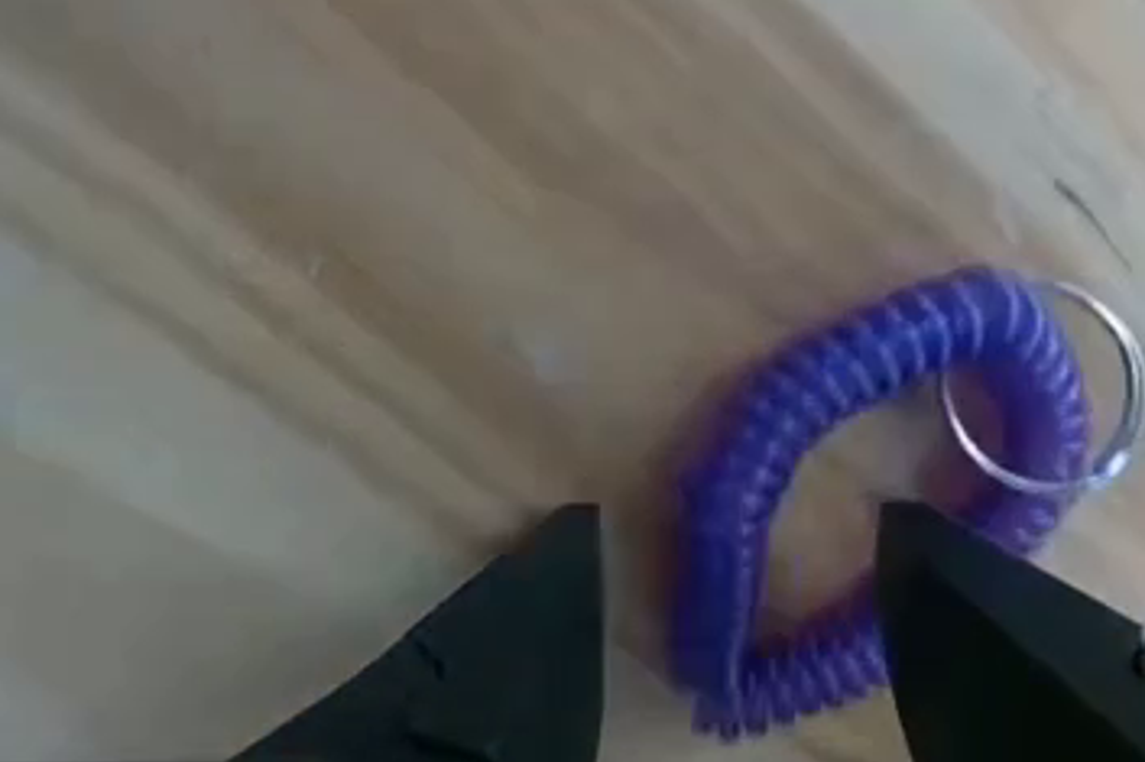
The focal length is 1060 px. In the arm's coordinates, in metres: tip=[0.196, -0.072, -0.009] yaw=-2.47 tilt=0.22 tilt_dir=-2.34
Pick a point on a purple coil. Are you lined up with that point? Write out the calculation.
Purple coil: pixel (968, 322)
Going straight down, the gripper lands at: (750, 520)
Gap right in the picture ≈ 0.023 m
Gap up in the picture ≈ 0.021 m
Picture right, in the arm's axes = (cos(yaw), sin(yaw)) = (cos(-2.47), sin(-2.47)) = (-0.783, -0.622)
Picture up, in the arm's axes = (-sin(yaw), cos(yaw)) = (0.622, -0.783)
Move = gap right × picture right + gap up × picture up = 0.023 × (-0.783, -0.622) + 0.021 × (0.622, -0.783) = (-0.005, -0.031) m
Goal = tip + move = (0.196, -0.072) + (-0.005, -0.031) = (0.191, -0.103) m
Length of the move = √((-0.005)² + (-0.031)²) = 0.031 m
Lined up (within 0.02 m)? 0.031 ≥ 0.02, so no
